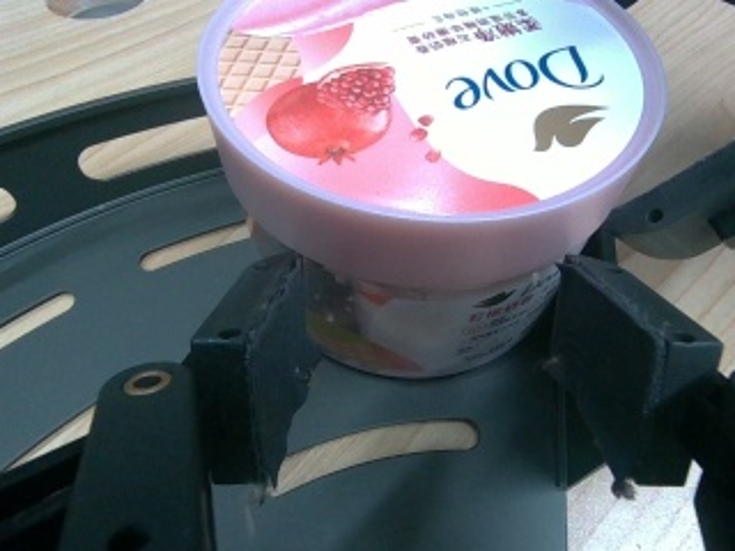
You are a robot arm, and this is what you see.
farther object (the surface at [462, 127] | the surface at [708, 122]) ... the surface at [708, 122]
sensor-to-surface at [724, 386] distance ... 6.5cm
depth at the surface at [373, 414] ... 13.3cm
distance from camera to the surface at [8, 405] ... 13.5cm
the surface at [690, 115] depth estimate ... 20.8cm
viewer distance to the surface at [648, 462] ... 7.3cm
